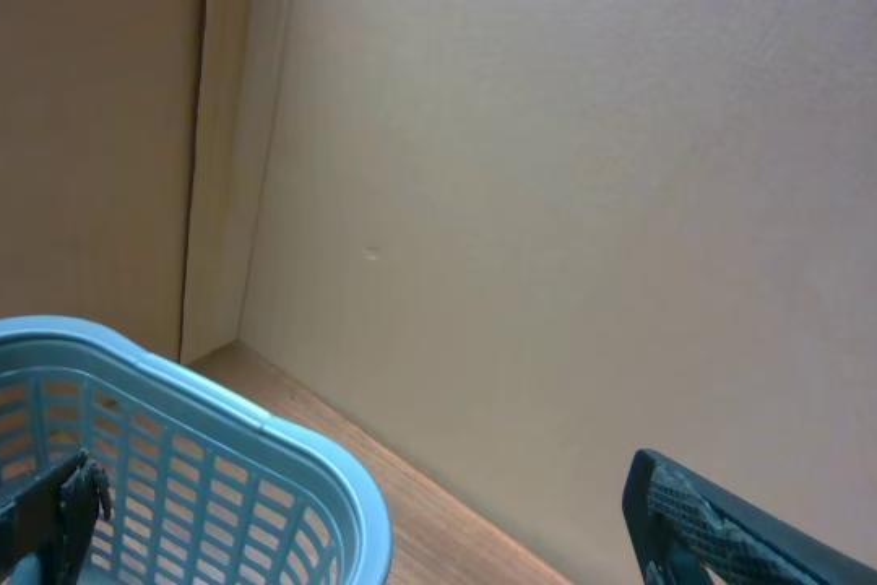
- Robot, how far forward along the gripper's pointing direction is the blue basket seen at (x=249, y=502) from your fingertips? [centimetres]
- 18.7 centimetres
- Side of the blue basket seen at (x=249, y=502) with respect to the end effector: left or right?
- Left
